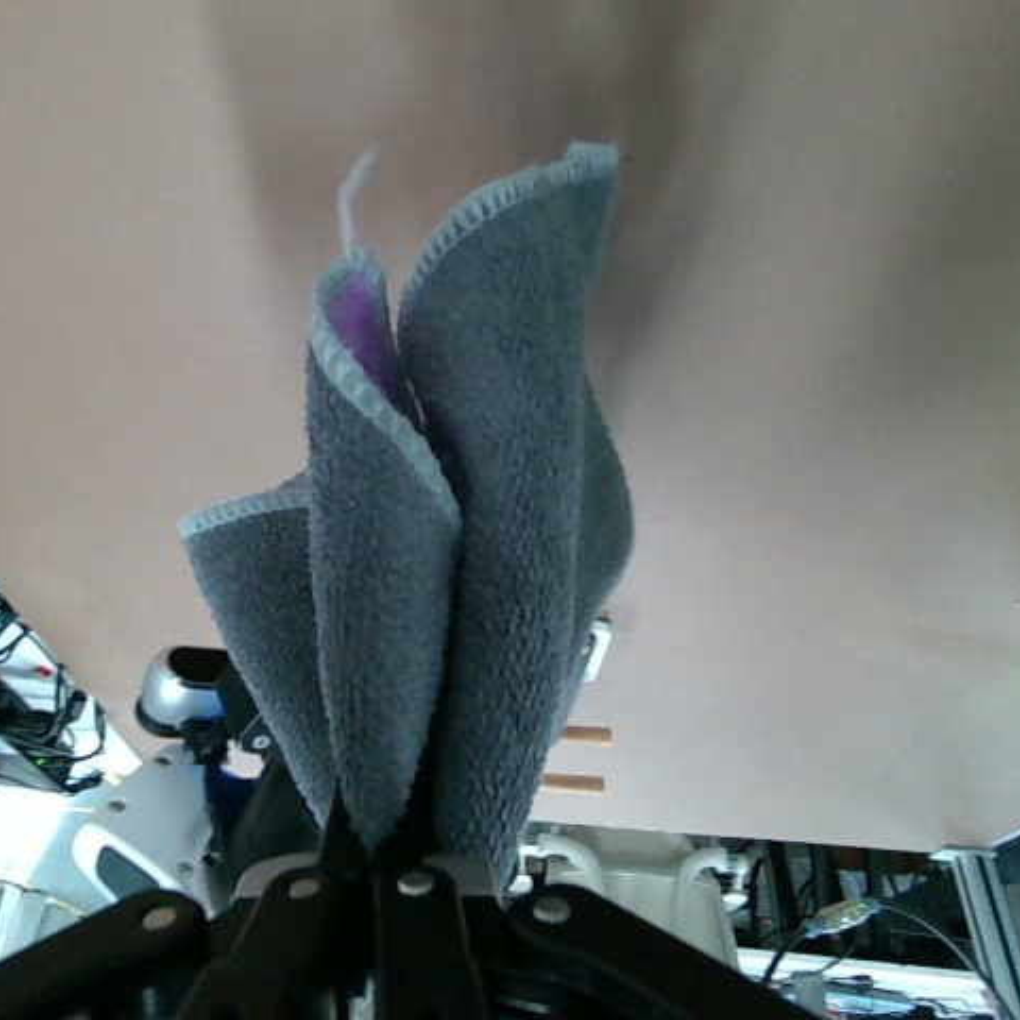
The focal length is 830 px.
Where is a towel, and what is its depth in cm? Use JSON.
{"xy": [404, 596], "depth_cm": 14.6}
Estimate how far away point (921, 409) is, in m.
0.46
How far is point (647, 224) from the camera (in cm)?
39.2
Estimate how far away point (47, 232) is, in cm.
43.6
